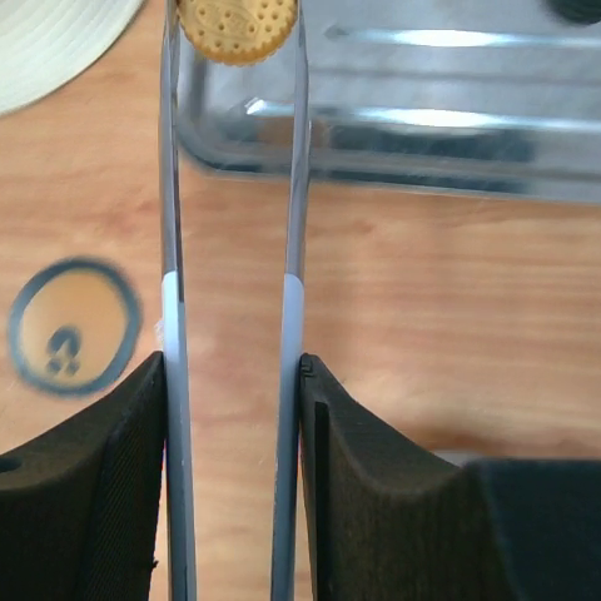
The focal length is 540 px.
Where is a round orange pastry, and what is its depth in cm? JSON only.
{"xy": [236, 30], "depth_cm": 19.7}
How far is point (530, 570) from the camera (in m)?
0.03
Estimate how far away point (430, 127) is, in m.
0.30
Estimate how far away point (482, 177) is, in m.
0.29
